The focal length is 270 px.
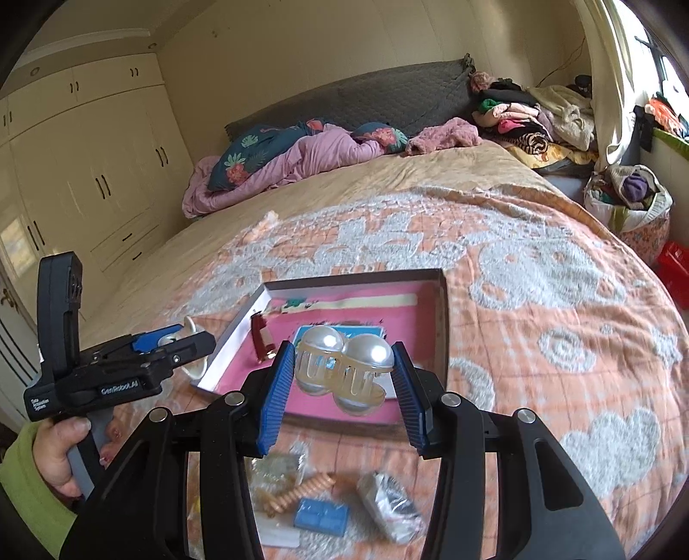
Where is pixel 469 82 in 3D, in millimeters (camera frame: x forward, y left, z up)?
(1317, -909, 1438)

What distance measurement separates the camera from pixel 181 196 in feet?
7.65

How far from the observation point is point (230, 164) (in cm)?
135.4

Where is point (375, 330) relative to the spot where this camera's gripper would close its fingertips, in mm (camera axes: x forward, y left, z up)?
(206, -42, -24)

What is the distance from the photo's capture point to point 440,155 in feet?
3.57

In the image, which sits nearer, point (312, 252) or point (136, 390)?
point (136, 390)

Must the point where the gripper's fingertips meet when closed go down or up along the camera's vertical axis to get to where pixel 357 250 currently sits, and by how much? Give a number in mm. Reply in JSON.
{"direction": "up", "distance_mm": 101}

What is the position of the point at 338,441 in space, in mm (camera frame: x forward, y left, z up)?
(228, 3, -156)

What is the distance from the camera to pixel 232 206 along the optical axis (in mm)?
1477

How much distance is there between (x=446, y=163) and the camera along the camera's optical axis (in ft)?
3.11

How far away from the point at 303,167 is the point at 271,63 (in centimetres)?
139.0

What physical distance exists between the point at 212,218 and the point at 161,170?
1476 mm

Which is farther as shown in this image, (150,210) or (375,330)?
(150,210)

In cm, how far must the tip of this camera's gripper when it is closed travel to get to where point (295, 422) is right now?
16.1

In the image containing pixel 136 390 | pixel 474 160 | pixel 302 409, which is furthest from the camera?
pixel 474 160

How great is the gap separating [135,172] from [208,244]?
1.88 metres

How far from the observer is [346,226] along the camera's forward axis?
2.119 feet

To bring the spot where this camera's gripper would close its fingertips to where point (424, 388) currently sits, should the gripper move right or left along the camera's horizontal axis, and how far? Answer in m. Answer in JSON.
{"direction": "right", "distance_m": 0.026}

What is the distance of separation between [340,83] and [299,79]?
420mm

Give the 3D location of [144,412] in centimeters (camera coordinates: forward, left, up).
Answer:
(30.6, 32.7, -21.2)

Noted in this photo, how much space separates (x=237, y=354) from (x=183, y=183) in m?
2.78

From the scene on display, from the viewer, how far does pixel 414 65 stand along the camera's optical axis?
1445 millimetres

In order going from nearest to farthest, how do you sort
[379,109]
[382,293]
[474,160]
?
[382,293], [474,160], [379,109]

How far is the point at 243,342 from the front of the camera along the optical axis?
1.281 ft

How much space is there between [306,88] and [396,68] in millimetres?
782

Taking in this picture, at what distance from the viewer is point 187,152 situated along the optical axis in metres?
2.37

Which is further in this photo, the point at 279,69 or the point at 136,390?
the point at 279,69
